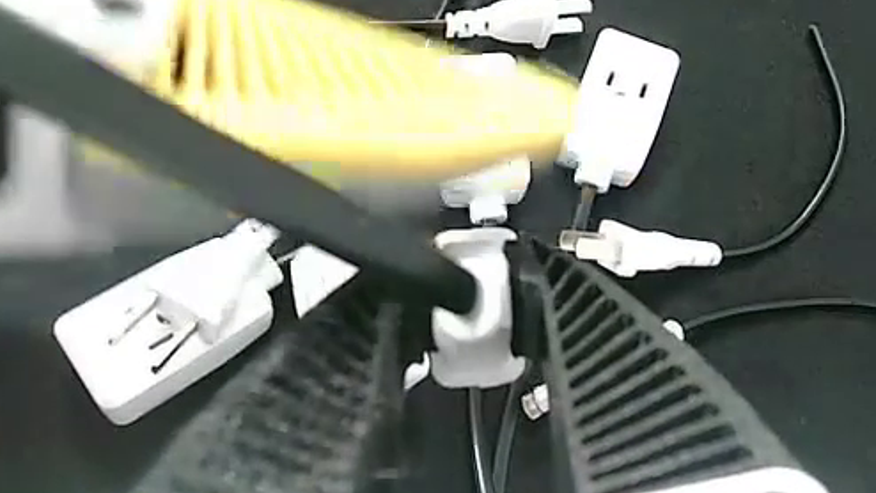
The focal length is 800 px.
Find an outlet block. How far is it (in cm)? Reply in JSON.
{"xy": [621, 98], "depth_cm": 26.9}
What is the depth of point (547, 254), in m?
0.129
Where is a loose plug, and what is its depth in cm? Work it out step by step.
Pixel: (520, 16)
Edges: (468, 38), (591, 2)
Span in the image = √((591 - 468)² + (38 - 2)²) = 128 px
Real span ≈ 4.7 cm
Depth = focal length · real span / span in the image = 800 · 4.7 / 128 = 29.4 cm
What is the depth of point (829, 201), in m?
0.284
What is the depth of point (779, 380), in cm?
25.1
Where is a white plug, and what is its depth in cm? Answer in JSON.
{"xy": [492, 325], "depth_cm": 12.3}
